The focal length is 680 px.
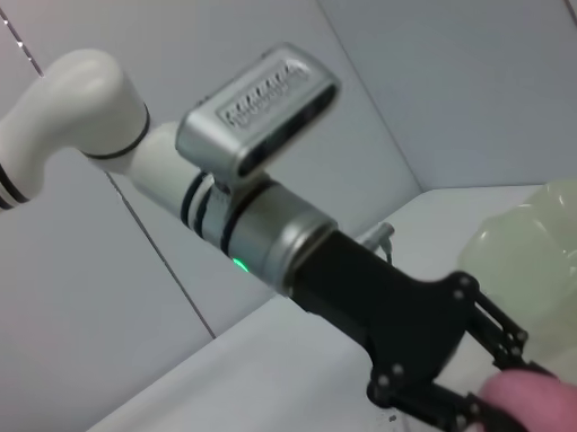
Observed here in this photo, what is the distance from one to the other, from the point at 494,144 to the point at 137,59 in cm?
45.5

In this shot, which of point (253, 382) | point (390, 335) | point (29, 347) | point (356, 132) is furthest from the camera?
point (356, 132)

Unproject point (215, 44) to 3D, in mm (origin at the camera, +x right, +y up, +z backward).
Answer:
(-98, 229, -908)

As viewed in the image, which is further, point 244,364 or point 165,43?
point 165,43

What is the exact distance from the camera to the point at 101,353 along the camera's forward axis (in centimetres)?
86.1

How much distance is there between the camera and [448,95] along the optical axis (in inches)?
32.62

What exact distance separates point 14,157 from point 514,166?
55.7cm

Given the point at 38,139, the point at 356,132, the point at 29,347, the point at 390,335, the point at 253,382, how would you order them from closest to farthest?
the point at 390,335 < the point at 38,139 < the point at 253,382 < the point at 29,347 < the point at 356,132

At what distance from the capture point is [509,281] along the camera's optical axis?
1.819 feet

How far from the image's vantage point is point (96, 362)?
2.819ft

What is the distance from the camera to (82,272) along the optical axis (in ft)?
2.792

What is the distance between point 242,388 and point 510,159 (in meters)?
0.401

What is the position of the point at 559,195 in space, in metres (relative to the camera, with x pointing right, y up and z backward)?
(0.234, 0.018, -0.598)

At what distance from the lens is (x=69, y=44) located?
84.3 cm

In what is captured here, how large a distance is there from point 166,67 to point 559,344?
600 millimetres

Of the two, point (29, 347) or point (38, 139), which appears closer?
point (38, 139)

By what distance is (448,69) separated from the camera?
2.625ft

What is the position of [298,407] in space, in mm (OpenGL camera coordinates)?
(9, -168, -603)

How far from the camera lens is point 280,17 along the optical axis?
94.0cm

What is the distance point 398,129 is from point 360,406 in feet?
1.688

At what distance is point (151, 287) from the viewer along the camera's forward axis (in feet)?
2.893

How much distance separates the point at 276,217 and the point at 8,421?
576 mm
